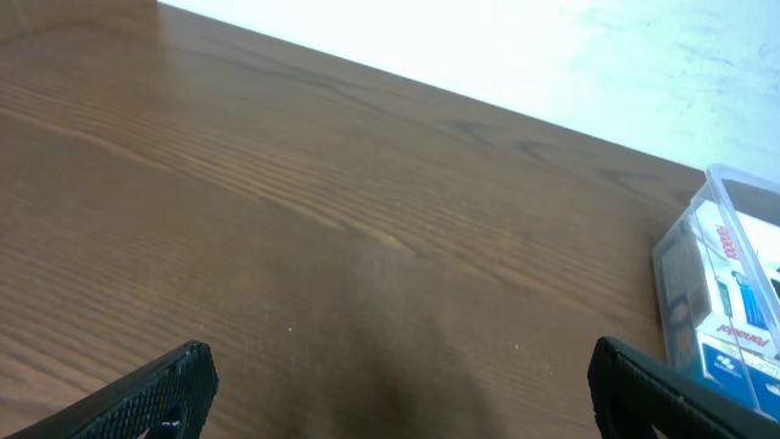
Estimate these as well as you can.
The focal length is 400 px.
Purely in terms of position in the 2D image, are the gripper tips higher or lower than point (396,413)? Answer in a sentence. In the 2D image, the gripper tips appear higher than point (396,413).
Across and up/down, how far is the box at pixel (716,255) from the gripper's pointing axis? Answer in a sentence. Move the gripper 25.6 centimeters to the right and 9.0 centimeters down.
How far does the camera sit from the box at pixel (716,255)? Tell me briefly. Roughly 31.1 centimeters from the viewpoint.
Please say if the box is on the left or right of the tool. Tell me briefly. Right, as far as I can tell.
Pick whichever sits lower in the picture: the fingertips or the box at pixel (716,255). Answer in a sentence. The fingertips are lower in the picture.
